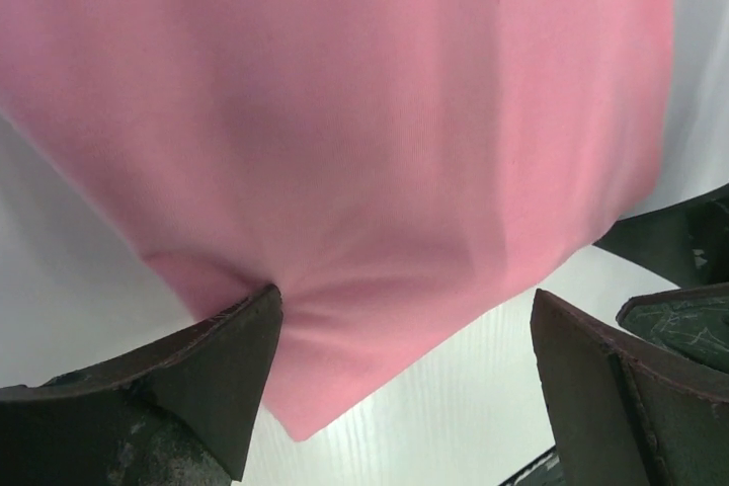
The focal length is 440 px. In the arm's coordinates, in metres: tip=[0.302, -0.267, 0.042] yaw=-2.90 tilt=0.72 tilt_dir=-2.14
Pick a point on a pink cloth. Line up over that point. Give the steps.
Pink cloth: at (374, 152)
Spot straight below the gripper: (367, 267)
Offset right in the image ≈ 0.004 m
Offset up in the image ≈ 0.044 m
Image right, in the arm's axes = (cos(yaw), sin(yaw)) = (cos(-2.90), sin(-2.90)) = (-0.971, -0.239)
Image up, in the arm's axes = (-sin(yaw), cos(yaw)) = (0.239, -0.971)
Move = offset right * image right + offset up * image up = 0.004 * (-0.971, -0.239) + 0.044 * (0.239, -0.971) = (0.007, -0.044) m
Target = tip + move = (0.302, -0.267) + (0.007, -0.044) = (0.309, -0.311) m
Length of the move = sqrt(0.007^2 + (-0.044)^2) = 0.045 m
Lined up before moving (within 0.02 m)? 0.045 >= 0.02, so no
